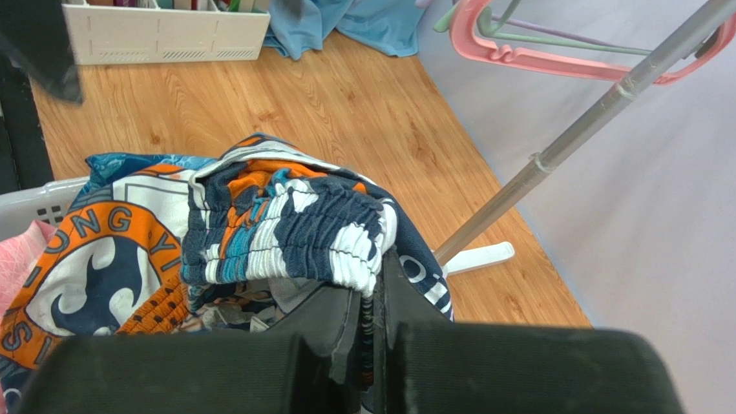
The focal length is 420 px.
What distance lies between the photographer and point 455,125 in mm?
869

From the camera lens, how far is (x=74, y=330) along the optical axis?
306 mm

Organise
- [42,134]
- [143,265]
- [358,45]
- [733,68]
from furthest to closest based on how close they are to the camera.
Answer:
1. [358,45]
2. [733,68]
3. [42,134]
4. [143,265]

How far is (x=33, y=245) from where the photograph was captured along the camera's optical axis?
0.32m

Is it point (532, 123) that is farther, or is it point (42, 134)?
point (532, 123)

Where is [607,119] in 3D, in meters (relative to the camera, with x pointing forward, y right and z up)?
(0.380, 0.219, 0.081)

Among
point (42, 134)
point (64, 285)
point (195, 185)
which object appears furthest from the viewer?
point (42, 134)

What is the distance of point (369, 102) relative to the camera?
0.78 metres

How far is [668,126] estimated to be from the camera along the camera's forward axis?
1.978 ft

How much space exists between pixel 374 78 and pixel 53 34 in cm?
71.8

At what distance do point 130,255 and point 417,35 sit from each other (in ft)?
2.60

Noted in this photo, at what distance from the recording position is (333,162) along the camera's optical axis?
0.66 m

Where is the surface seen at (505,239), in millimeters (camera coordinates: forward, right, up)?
(753, 249, -58)

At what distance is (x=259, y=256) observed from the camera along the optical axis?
118 mm

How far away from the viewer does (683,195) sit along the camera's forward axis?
0.60 metres

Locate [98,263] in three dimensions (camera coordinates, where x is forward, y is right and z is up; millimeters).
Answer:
(322, -210, -44)

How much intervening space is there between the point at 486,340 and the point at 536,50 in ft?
1.15

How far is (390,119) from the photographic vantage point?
0.78 meters

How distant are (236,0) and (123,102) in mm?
215

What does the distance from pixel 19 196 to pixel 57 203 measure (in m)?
0.03

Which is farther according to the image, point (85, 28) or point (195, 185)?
point (85, 28)

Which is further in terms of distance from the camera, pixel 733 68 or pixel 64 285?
pixel 733 68

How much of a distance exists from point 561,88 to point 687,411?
1.828 ft
